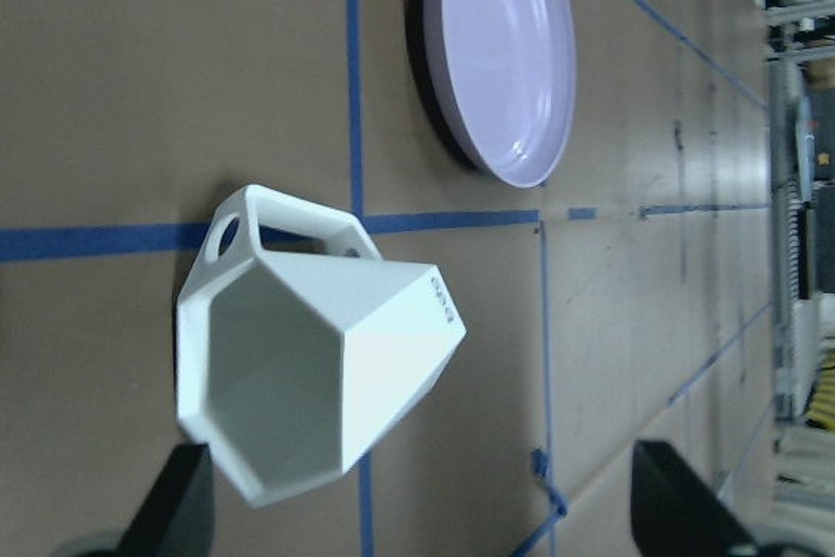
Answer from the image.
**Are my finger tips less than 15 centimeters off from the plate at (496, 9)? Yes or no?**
no

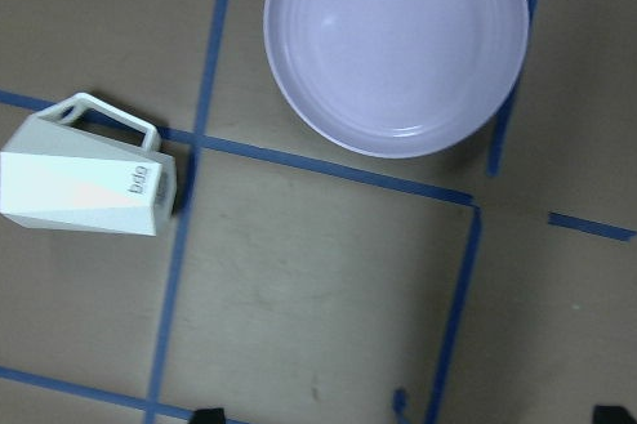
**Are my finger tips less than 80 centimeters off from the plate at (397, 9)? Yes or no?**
yes

